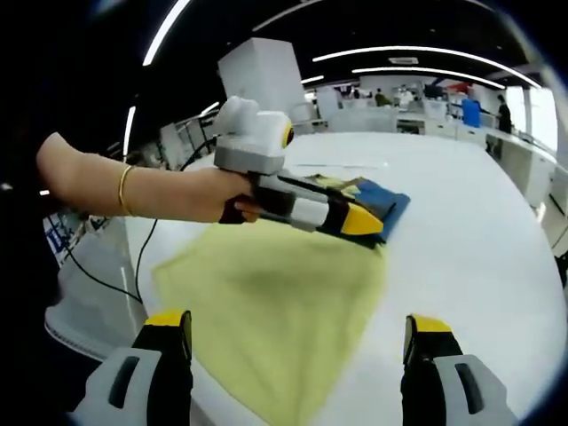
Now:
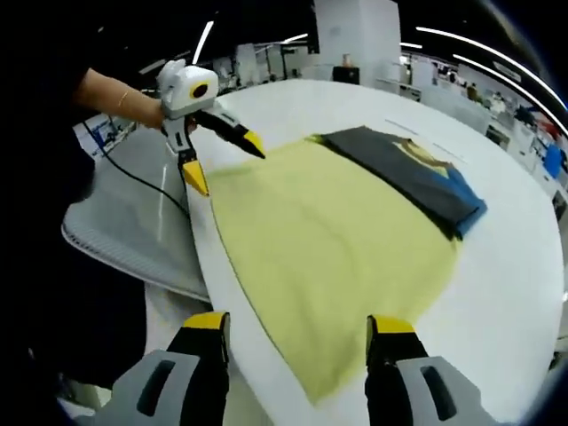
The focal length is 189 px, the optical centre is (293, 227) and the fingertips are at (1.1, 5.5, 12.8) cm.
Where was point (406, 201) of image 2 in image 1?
[322, 234]
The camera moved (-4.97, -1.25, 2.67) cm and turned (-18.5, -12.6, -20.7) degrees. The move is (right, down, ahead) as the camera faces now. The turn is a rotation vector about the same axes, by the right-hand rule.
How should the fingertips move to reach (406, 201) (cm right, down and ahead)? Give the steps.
Same point in image 1: (322, 234)
Lens distortion: too large to triangulate
Estimated depth ≈ 22.3 cm
Right of the camera ≈ 15.5 cm
Down from the camera ≈ -3.6 cm
From the fingertips = (right, down, depth) − fingertips = (15.5, -3.6, 22.3) − (1.1, 5.5, 12.8) = (14.4, -9.1, 9.5) cm
Between the fingers? no
